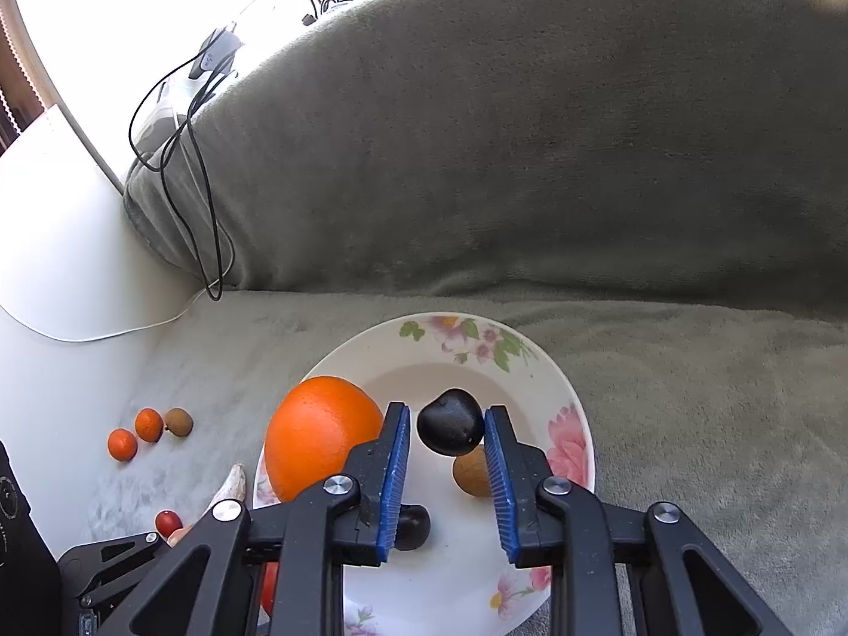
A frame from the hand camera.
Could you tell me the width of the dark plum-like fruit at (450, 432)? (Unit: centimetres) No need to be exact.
Just about 2 cm.

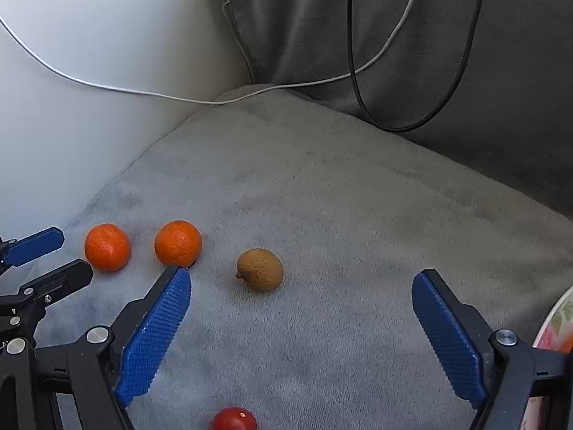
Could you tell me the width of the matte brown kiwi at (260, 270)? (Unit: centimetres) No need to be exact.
Just about 3 cm.

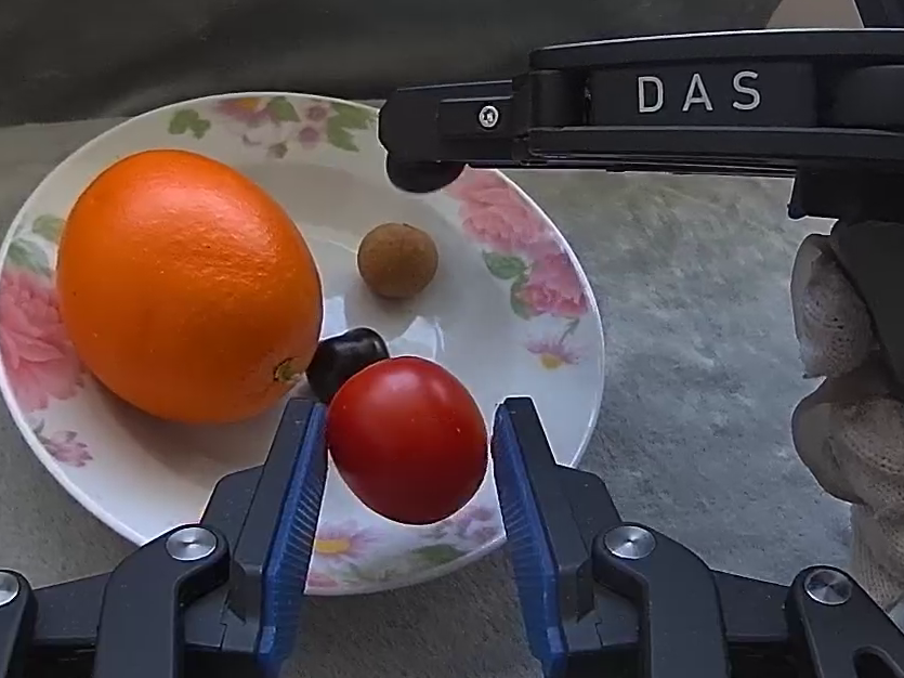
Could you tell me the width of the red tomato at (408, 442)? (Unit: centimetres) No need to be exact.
Just about 3 cm.

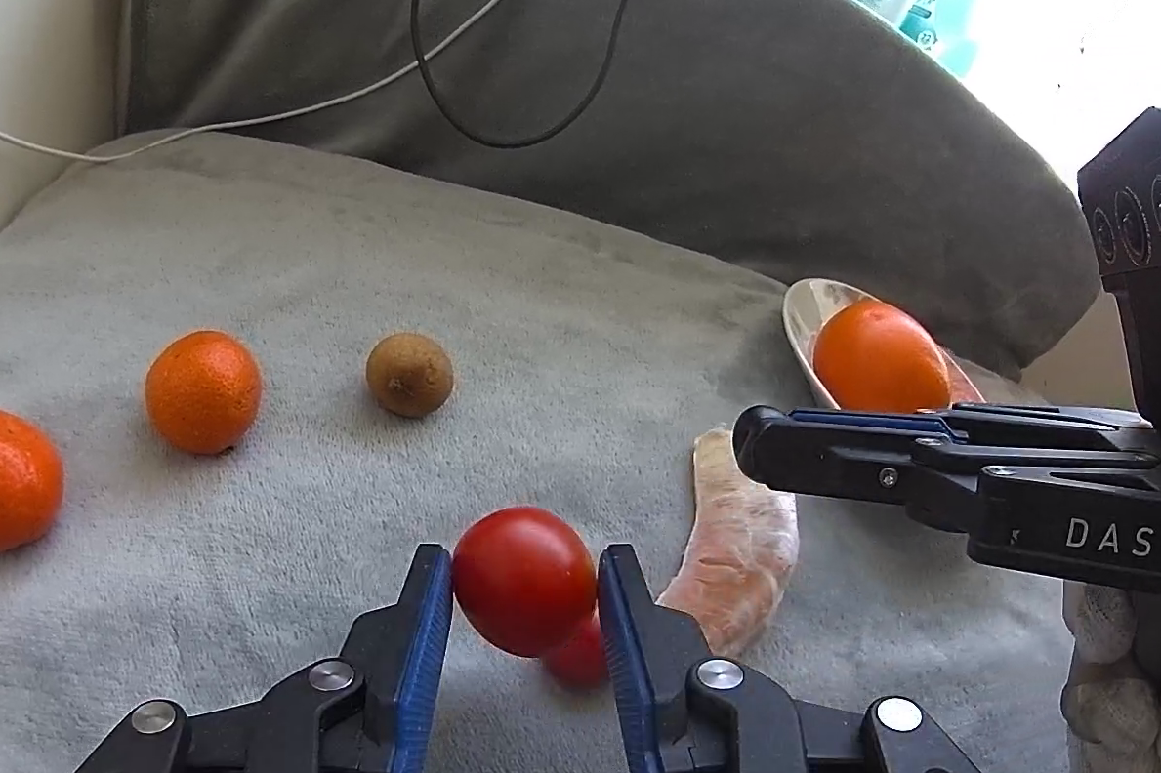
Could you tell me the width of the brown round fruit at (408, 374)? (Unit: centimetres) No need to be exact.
Just about 3 cm.

